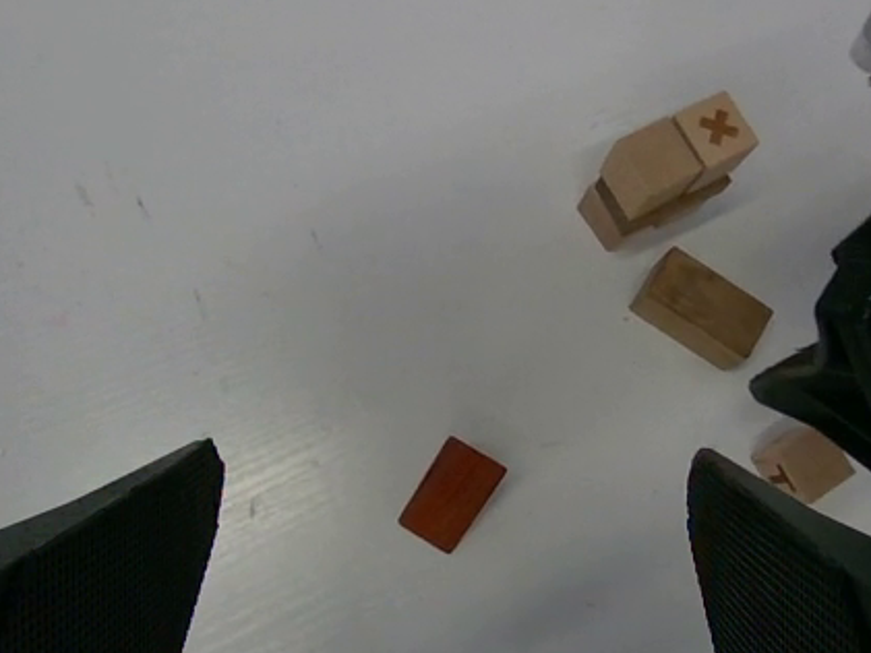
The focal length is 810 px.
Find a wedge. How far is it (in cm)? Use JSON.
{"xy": [452, 492], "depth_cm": 36.6}
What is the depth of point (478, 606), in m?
0.38
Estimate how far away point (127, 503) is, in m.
0.11
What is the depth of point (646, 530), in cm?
39.6
